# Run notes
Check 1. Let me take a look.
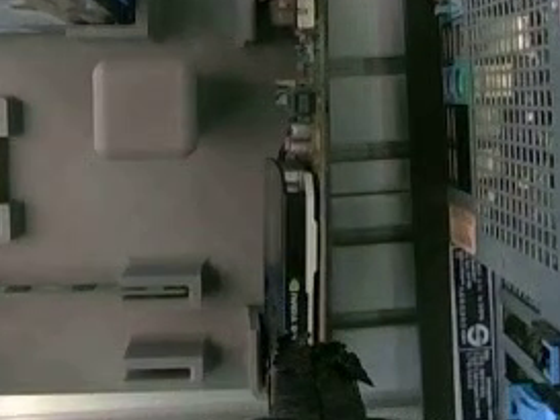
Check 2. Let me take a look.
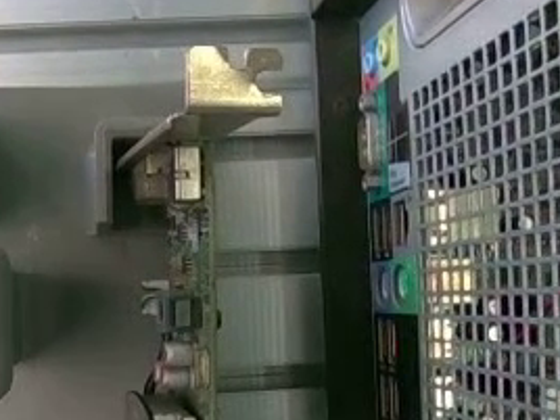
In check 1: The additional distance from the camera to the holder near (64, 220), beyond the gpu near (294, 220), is 7.1 centimeters.
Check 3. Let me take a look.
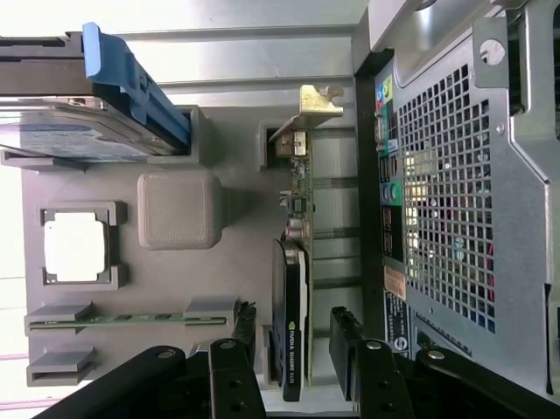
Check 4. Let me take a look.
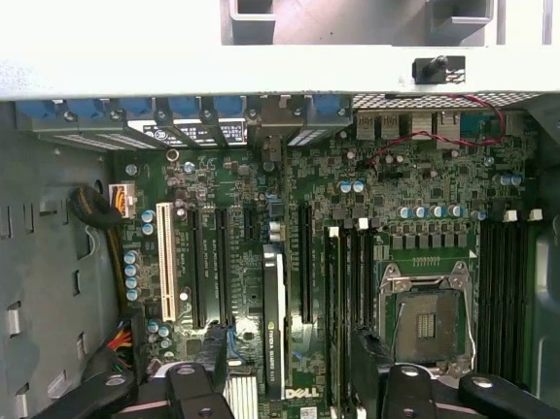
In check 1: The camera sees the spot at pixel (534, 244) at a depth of 26.2 centimeters.
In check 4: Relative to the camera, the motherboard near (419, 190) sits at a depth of 29.6 centimeters.
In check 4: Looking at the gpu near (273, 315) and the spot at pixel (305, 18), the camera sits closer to the gpu near (273, 315).
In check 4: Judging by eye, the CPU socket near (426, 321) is 30.2 centimeters from the camera.
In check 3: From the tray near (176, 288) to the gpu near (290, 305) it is 11.2 centimeters.
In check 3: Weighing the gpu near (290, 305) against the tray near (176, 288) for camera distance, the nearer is the gpu.
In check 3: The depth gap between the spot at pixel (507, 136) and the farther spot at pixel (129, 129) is 3.4 centimeters.
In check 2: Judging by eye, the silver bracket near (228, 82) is 16.2 centimeters from the camera.
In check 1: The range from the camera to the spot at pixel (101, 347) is 37.9 centimeters.
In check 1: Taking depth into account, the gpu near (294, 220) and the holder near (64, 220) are 12.6 centimeters apart.
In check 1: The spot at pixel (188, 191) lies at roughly 37.3 centimeters from the camera.
